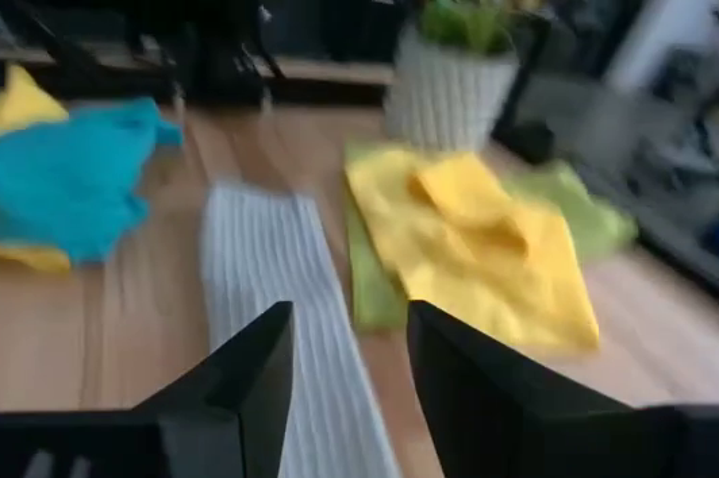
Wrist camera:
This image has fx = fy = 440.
[INFO] the strip at pixel (273, 270) L-R distance from jaws: Left 4.0 centimetres.
[INFO] the strip at pixel (273, 270) offset from the jaw tips along pointing direction: 19.7 centimetres.
